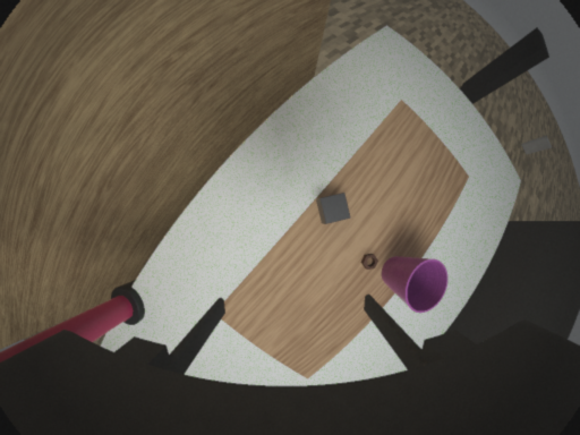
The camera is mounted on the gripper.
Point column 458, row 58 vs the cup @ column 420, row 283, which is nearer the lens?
the cup @ column 420, row 283
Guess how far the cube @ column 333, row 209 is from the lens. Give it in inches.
12.8 in
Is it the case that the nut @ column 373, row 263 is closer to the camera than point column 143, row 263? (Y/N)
Y
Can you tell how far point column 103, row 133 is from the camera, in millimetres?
263 mm
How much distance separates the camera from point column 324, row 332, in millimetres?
365 mm
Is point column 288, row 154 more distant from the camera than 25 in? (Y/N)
N
